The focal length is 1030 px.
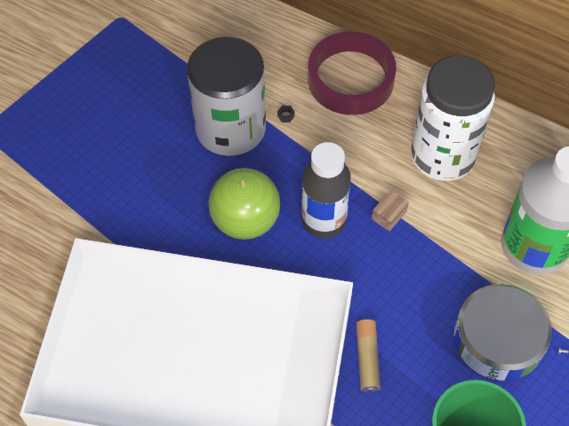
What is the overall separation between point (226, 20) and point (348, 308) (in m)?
0.392

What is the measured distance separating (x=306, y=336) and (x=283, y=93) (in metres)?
0.283

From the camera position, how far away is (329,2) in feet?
5.237

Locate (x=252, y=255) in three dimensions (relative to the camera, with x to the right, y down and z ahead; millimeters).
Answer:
(-31, 41, 1009)

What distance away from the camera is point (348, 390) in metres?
0.942

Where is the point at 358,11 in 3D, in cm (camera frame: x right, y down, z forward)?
(11.4, -30.9, 157.6)

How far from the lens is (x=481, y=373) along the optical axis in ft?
3.084

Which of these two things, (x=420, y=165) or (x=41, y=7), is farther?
(x=41, y=7)

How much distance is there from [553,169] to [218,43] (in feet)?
1.115

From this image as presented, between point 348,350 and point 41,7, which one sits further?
point 41,7

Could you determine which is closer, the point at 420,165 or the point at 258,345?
the point at 258,345

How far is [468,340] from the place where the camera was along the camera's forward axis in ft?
3.044

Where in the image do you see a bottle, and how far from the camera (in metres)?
(325, 192), 0.944 metres

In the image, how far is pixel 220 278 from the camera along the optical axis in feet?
3.247

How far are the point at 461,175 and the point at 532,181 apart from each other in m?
0.134

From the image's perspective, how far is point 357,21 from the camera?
159.8cm

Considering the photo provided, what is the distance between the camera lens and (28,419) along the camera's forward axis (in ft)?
2.948

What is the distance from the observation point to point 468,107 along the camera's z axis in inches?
37.00
